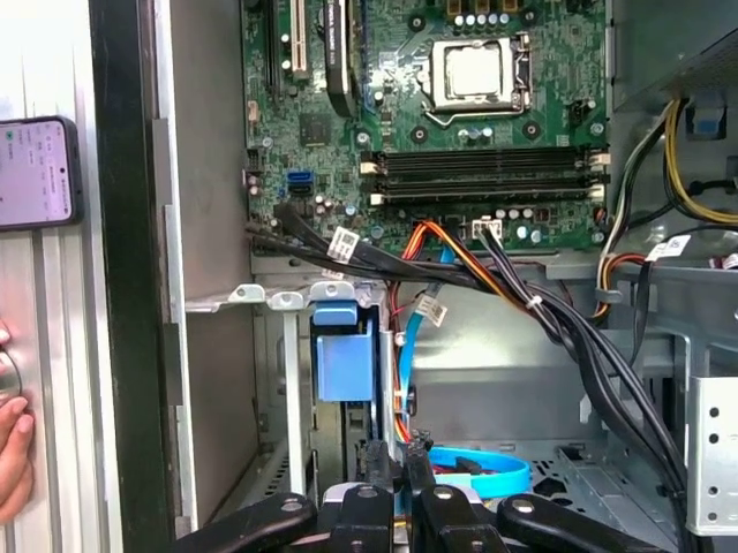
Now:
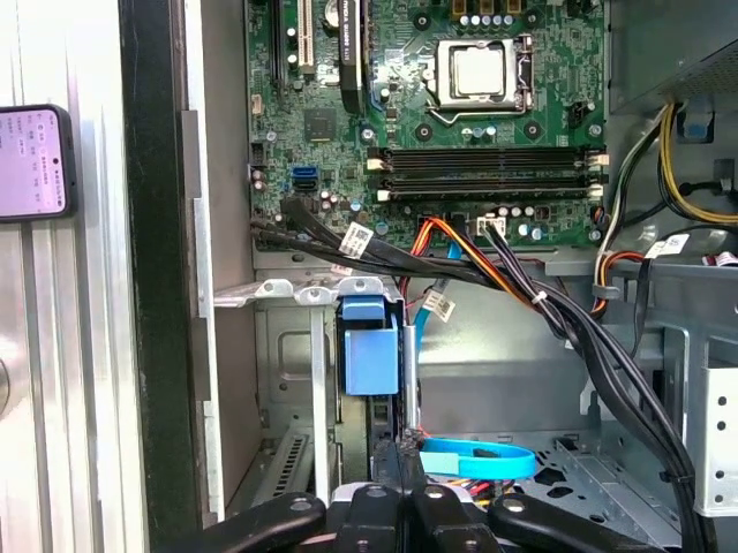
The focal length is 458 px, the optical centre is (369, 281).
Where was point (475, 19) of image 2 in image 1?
[470, 18]
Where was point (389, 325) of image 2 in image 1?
[364, 330]
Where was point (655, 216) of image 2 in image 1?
[663, 216]
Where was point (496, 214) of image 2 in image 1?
[492, 217]
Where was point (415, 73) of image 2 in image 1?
[410, 75]
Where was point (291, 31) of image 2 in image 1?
[284, 37]
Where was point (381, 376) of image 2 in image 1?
[355, 382]
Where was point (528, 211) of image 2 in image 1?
[527, 213]
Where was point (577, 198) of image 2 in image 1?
[578, 199]
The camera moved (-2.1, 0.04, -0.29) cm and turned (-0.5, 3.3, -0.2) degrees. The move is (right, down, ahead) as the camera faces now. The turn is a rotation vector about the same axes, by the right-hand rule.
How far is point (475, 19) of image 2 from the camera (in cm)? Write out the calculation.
In image 1: (470, 18)
Lens distortion: small
With the camera's turn undone = (470, 18) rotated by (0.5, -3.3, 0.2) degrees = (444, 16)
Parallax in x = 444 - 475 = -31 px
Pixels from centre = 444 - 369 = 75 px
Depth = (focal length * move right - pixels from centre * move ahead) / parallax = (458 * (-2.1) - 75 * (-0.29)) / (-31) = (-961.8 - (-21.75)) / (-31) = -940.05 / (-31) = 30.3 cm
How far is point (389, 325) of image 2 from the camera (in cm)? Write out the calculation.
In image 1: (364, 330)
Lens distortion: small
With the camera's turn undone = (364, 330) rotated by (0.5, -3.3, 0.2) degrees = (337, 326)
Parallax in x = 337 - 389 = -52 px
Pixels from centre = 337 - 369 = -32 px
Depth = (focal length * move right - pixels from centre * move ahead) / parallax = (458 * (-2.1) - (-32) * (-0.29)) / (-52) = (-961.8 - 9.28) / (-52) = -971.08 / (-52) = 18.7 cm
